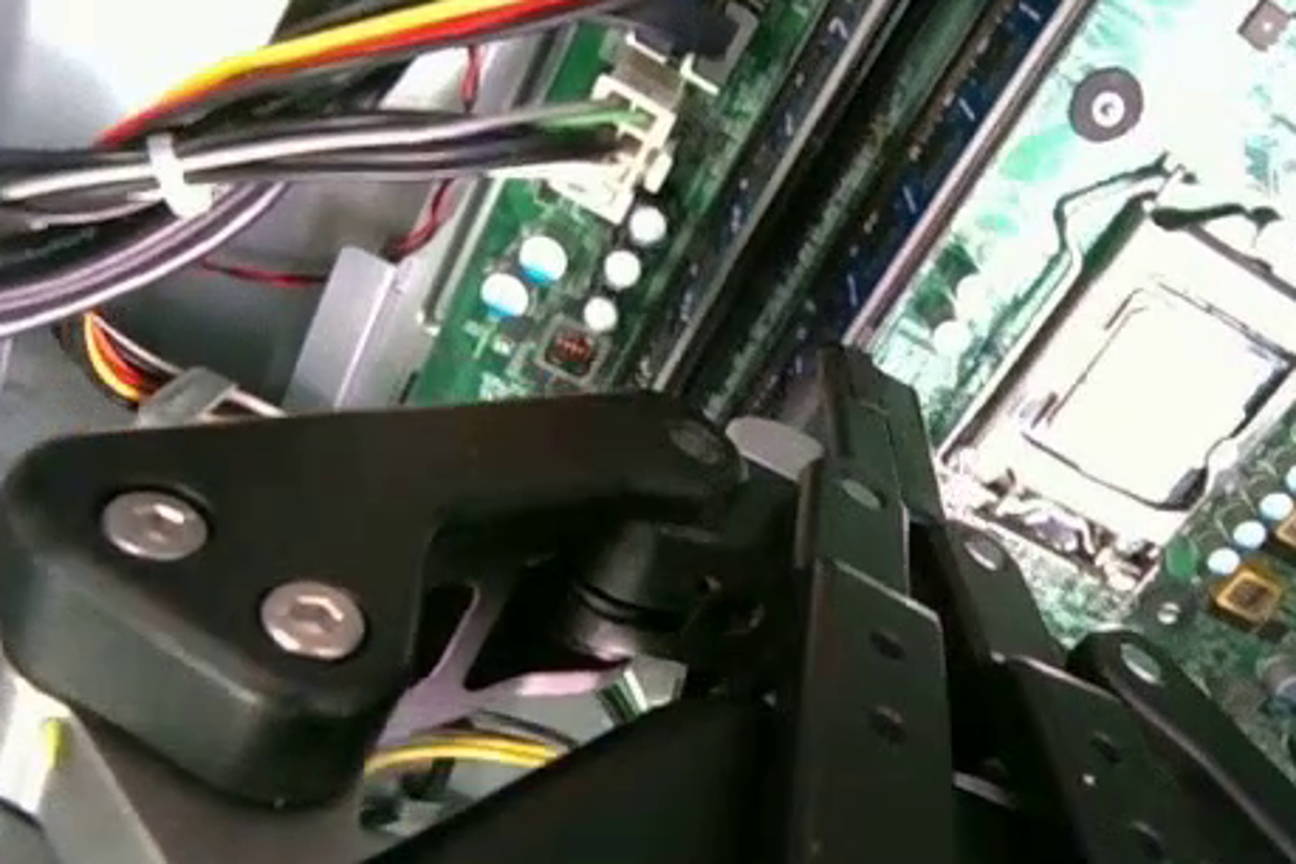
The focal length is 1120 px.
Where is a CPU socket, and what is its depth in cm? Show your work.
Location: (1176, 348)
Endpoints: (1057, 507), (1247, 258)
Apparent span = √((1247 − 1057)² + (507 − 258)²) = 313 px
True span ≈ 5.5 cm
Distance from the camera = focal length × true span / apparent span = 1120 × 5.5 / 313 = 19.7 cm
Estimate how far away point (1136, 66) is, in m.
0.176
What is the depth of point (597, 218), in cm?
18.5
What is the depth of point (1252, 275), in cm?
19.0
